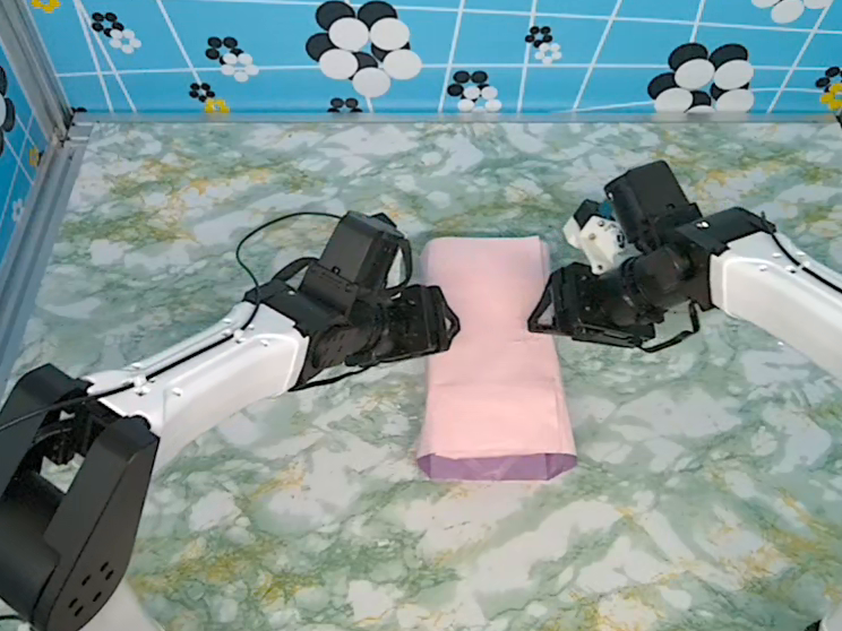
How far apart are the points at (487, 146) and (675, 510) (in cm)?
54.2
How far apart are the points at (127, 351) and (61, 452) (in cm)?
49.8
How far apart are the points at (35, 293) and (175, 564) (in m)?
0.404
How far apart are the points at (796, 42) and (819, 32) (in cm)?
3.2
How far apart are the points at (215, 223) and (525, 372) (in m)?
0.465
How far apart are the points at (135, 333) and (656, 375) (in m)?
0.621
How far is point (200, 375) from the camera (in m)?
0.545
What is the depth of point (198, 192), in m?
1.146
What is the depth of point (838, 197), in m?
1.132
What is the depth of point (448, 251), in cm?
98.9
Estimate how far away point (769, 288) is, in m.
0.607
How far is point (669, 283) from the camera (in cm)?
69.2
